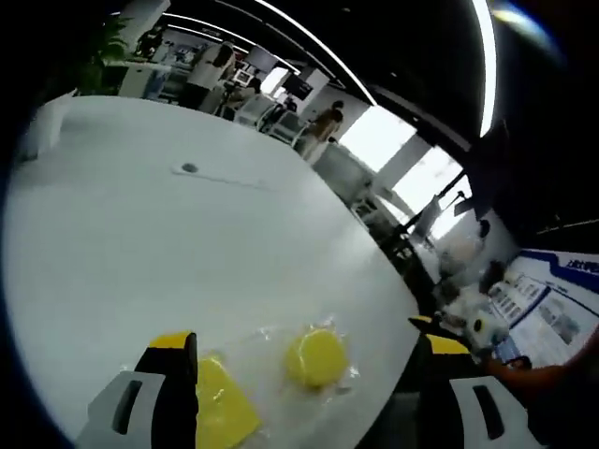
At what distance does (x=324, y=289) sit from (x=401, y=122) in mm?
5311

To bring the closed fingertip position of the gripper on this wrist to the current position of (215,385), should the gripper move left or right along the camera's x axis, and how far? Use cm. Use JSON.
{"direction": "left", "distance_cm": 7.8}

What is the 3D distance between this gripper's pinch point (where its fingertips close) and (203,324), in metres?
0.143

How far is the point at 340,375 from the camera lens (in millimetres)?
211

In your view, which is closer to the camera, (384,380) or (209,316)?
(209,316)

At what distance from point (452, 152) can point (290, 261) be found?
185.22 inches

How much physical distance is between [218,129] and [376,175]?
4.512m

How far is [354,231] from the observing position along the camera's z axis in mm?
730

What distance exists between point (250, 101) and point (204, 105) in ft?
2.448

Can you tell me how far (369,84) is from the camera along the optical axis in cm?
345.1

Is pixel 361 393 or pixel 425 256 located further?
pixel 425 256

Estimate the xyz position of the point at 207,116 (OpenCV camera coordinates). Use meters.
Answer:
(-0.443, -0.545, 0.644)

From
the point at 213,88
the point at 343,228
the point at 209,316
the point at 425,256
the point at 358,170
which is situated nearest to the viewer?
the point at 209,316

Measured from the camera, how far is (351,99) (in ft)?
15.153

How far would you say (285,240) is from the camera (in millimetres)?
410

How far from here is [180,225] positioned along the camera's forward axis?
0.840 feet

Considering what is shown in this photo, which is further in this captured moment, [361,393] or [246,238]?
[246,238]

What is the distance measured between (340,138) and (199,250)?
18.305ft

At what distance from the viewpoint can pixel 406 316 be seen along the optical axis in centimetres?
53.3

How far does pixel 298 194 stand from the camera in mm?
630

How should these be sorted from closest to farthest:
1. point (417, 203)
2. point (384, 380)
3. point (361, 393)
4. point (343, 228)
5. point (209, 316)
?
point (209, 316)
point (361, 393)
point (384, 380)
point (343, 228)
point (417, 203)

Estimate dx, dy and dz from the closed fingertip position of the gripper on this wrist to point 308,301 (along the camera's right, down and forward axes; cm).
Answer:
(0.0, 5.1, 20.5)

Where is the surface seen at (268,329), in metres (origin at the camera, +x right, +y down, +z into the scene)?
(-0.056, 0.117, 0.243)

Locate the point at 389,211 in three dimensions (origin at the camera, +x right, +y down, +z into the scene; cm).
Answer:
(88.7, -33.9, 206.3)

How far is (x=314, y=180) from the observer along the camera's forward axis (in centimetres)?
88.4

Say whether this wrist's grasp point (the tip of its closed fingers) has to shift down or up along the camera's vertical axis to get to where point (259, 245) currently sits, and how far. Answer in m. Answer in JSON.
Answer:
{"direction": "up", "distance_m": 0.045}

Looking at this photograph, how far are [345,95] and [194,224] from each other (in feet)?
20.765
